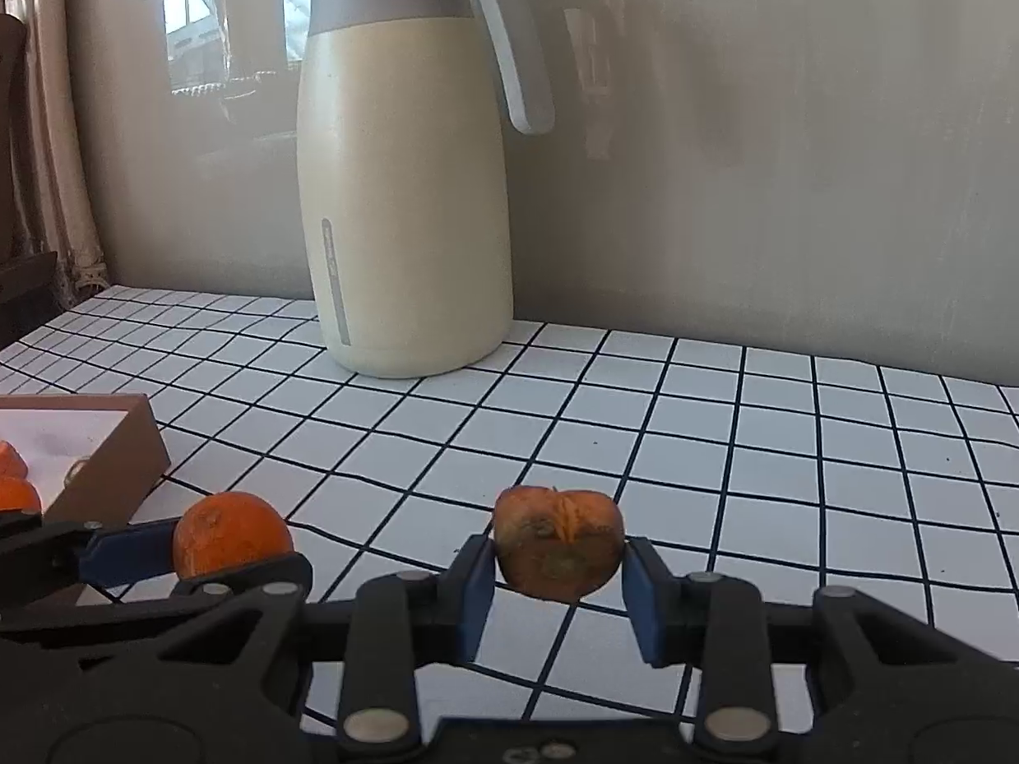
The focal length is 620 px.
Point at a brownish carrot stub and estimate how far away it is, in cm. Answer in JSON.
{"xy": [558, 543], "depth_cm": 13.8}
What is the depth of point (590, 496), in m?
0.148
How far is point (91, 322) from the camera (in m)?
0.499
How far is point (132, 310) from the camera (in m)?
0.516
